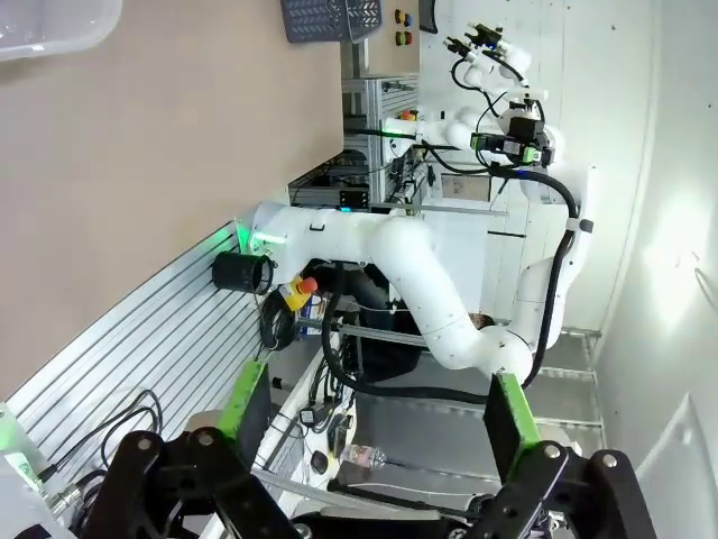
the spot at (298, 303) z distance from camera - 1.0 m
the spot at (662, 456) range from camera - 2.0 m
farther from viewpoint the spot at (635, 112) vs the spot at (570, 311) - the spot at (570, 311)
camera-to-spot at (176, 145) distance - 0.5 m
